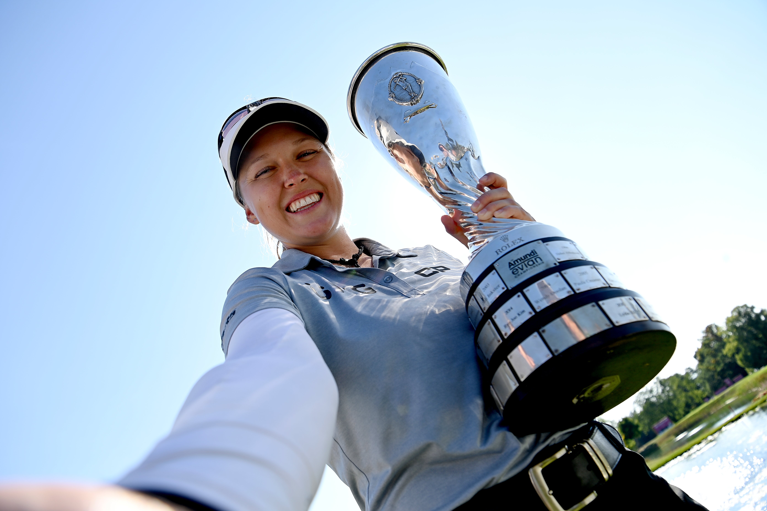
Input: The silver trophy at (512, 263) — real length?
Output: 0.500 metres
Input: What's the depth to the silver trophy at (512, 263)?
Output: 0.671 metres
